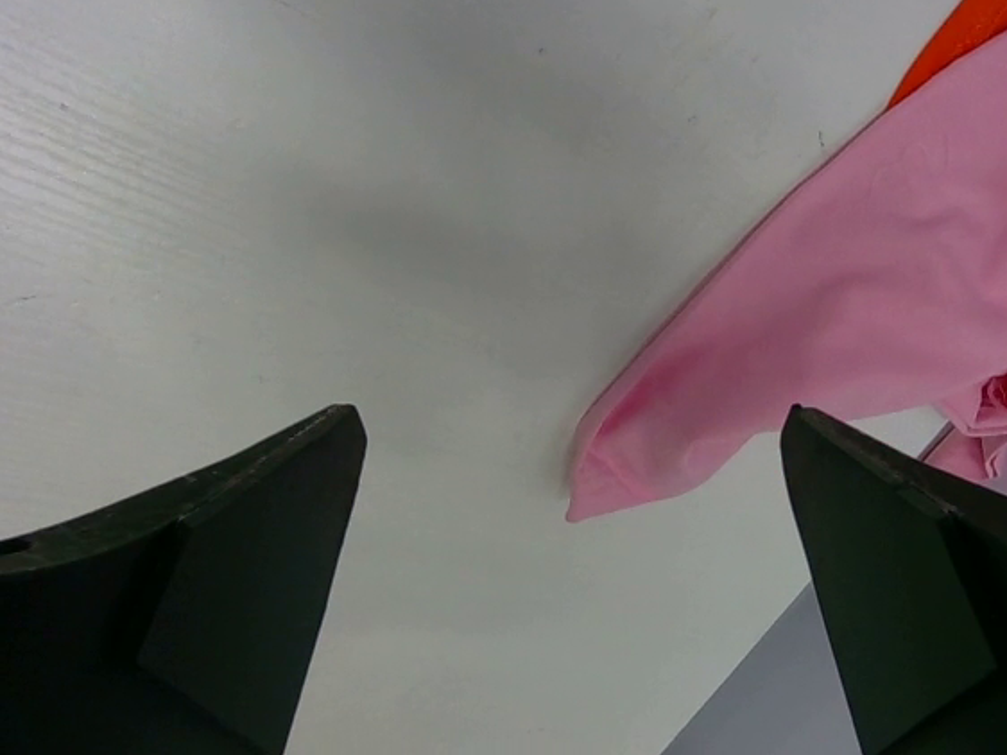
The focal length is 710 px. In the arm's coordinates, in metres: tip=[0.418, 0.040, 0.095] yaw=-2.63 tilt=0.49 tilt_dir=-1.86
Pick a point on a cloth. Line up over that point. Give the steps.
Cloth: pixel (964, 232)
Spot straight below the gripper: (468, 257)
Offset right in the picture ≈ 0.186 m
Offset up in the picture ≈ -0.012 m (measured parallel to the ground, though from here the point appears above the landing spot)
Picture right, in the arm's axes = (cos(yaw), sin(yaw)) = (cos(-2.63), sin(-2.63)) = (-0.872, -0.490)
Picture up, in the arm's axes = (-sin(yaw), cos(yaw)) = (0.490, -0.872)
Move = offset right × picture right + offset up × picture up = 0.186 × (-0.872, -0.490) + (-0.012) × (0.490, -0.872) = (-0.168, -0.081) m
Target = tip + move = (0.418, 0.040) + (-0.168, -0.081) = (0.250, -0.041) m
Distance to move = √((-0.168)² + (-0.081)²) = 0.187 m
Already lined up (within 0.02 m)? 0.187 ≥ 0.02, so no
